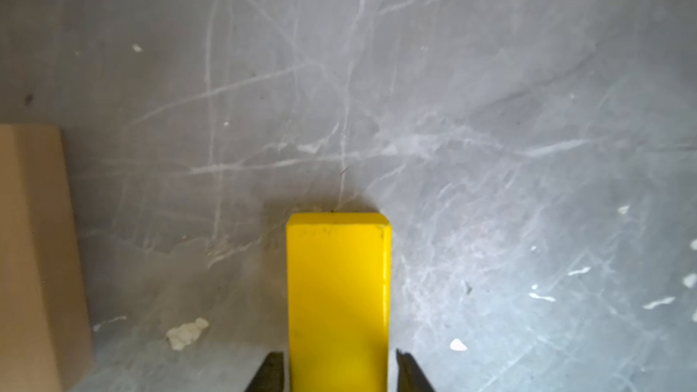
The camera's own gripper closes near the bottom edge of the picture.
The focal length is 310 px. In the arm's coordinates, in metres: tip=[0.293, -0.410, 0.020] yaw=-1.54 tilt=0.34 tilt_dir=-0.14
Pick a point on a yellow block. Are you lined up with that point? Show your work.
Yellow block: pixel (337, 287)
Spot straight below the gripper: (334, 370)
Gap right in the picture ≈ 0.001 m
Gap up in the picture ≈ 0.027 m
Picture right, in the arm's axes = (cos(yaw), sin(yaw)) = (cos(-1.54), sin(-1.54)) = (0.031, -1.000)
Picture up, in the arm's axes = (-sin(yaw), cos(yaw)) = (1.000, 0.031)
Move = gap right · picture right + gap up · picture up = 0.001 · (0.031, -1.000) + 0.027 · (1.000, 0.031) = (0.027, 0.000) m
Target = tip + move = (0.293, -0.410) + (0.027, 0.000) = (0.320, -0.410) m
Length of the move = √(0.027² + 0.000²) = 0.027 m
Lined up (within 0.02 m)? 0.027 ≥ 0.02, so no
